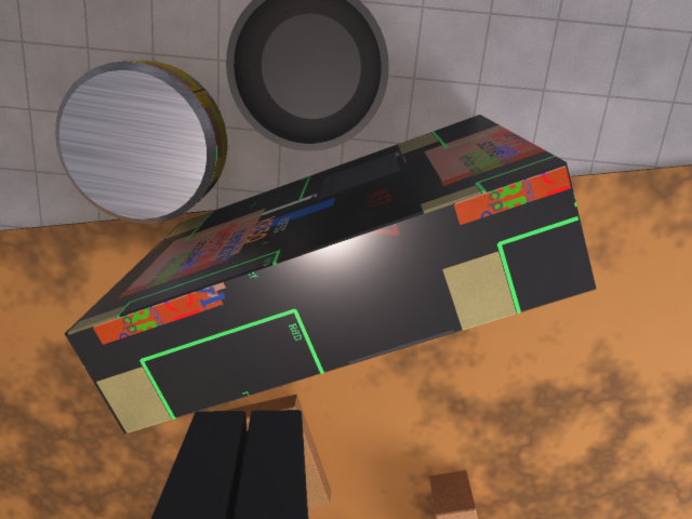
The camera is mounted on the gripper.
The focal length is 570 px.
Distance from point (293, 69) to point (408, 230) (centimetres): 16
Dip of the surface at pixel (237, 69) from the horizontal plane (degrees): 78
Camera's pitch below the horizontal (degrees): 70
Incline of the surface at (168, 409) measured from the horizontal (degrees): 0
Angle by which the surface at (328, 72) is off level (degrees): 0
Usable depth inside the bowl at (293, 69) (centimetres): 2
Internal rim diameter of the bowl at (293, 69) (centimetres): 7
